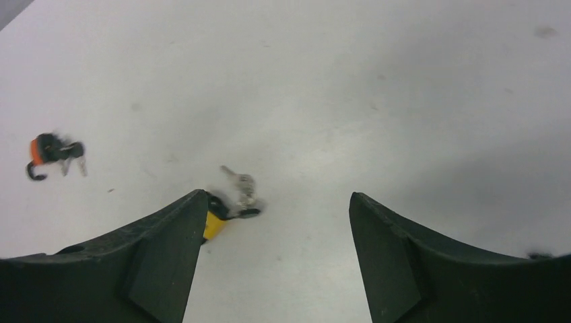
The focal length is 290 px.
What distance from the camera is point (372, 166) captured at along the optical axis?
0.954 feet

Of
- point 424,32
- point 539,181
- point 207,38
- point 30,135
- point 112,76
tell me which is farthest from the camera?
point 30,135

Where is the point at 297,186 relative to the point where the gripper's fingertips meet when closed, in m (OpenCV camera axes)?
(0.018, 0.009, 0.170)

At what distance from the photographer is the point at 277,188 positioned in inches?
12.93

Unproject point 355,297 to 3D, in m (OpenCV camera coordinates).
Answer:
(0.074, 0.140, 0.298)

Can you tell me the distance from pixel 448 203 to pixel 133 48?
43.5cm

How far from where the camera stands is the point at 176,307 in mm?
107

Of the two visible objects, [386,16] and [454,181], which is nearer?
[454,181]

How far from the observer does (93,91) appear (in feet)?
1.432

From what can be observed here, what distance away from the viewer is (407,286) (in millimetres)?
82

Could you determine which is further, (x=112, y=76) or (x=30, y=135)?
(x=30, y=135)

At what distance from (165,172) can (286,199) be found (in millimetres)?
174

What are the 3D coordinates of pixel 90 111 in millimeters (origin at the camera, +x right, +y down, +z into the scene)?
(-293, -76, 439)

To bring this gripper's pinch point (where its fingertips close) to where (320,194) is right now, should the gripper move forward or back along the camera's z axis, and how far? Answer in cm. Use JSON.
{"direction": "forward", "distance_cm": 16.1}

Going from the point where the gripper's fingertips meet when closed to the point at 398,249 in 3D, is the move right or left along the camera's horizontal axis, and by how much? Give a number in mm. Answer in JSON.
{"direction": "right", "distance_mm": 38}

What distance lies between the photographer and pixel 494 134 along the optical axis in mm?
253

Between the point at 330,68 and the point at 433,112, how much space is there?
10.9 cm

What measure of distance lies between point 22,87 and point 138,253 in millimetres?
613

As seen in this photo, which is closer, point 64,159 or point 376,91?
point 376,91

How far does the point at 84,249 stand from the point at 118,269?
0.042 ft

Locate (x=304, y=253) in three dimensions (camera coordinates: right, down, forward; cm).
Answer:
(2.2, 10.0, 31.8)

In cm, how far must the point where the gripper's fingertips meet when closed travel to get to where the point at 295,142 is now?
17.6

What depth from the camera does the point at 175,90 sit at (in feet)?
1.245

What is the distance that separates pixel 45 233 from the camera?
48.3 centimetres

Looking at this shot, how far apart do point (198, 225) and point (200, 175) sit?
23.9 cm

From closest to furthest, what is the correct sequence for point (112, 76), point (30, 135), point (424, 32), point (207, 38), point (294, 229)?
1. point (424, 32)
2. point (294, 229)
3. point (207, 38)
4. point (112, 76)
5. point (30, 135)

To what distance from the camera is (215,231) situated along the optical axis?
337 mm
